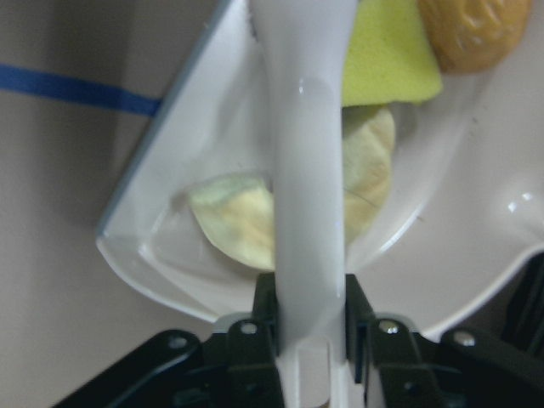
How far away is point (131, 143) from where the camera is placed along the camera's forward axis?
0.587 feet

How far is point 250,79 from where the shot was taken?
0.18 metres

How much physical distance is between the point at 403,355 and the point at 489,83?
206 millimetres

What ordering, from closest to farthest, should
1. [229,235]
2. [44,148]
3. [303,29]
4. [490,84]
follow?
[303,29] < [44,148] < [229,235] < [490,84]

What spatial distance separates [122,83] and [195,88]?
1.21 inches

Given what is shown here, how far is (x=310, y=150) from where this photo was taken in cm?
13.3

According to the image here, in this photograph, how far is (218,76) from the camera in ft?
0.59

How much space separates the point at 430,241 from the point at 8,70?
9.08 inches

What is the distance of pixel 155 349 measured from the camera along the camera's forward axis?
10.3cm

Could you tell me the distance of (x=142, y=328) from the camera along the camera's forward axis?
209 millimetres

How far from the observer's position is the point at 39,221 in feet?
0.57

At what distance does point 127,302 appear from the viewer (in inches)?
7.90

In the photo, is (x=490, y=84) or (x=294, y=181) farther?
(x=490, y=84)

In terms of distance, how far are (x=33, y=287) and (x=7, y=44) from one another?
4.06 inches

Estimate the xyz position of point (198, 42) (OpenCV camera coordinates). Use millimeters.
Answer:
(-36, -71, 177)

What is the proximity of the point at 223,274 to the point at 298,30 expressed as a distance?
0.14m

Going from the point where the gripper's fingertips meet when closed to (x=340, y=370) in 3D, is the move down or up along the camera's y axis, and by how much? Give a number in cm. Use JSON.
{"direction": "down", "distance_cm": 1.8}

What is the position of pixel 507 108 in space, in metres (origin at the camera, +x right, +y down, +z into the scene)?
(0.138, -0.057, 0.240)

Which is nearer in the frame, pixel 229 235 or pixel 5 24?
pixel 5 24

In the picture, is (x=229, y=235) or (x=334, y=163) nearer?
(x=334, y=163)

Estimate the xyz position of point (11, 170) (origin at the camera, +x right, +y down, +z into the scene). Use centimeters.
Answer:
(-11.0, -1.3, 16.2)

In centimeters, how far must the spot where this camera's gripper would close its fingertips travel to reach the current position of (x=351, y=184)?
7.0

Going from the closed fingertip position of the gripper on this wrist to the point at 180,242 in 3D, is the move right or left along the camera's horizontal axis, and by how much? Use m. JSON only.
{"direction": "left", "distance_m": 0.062}

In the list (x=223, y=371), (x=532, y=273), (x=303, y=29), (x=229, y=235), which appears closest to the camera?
(x=223, y=371)

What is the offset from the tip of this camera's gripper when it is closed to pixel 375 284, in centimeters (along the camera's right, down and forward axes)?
(4.7, 1.1, 8.2)

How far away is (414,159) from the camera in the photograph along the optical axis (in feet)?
0.83

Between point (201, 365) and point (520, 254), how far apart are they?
179mm
